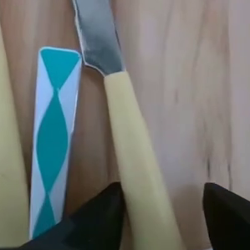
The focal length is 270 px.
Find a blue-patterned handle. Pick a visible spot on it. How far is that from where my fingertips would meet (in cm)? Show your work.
Where the fingertips would meet: at (164, 195), depth: about 10.9 cm
Blue-patterned handle: at (52, 139), depth: about 9.4 cm
Ahead = object depth - fingertip depth = 9.4 - 10.9 = -1.5 cm
Right of the fingertips: about -4.1 cm
Down from the fingertips: about -2.2 cm
Total distance = sqrt(ahead^2 + right^2 + down^2) = sqrt((-1.5)^2 + (-4.1)^2 + (-2.2)^2) = 4.9 cm
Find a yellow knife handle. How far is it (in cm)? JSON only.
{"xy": [139, 181], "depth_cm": 9.3}
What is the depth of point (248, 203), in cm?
8.3
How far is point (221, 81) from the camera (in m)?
0.117
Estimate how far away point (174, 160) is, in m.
0.105
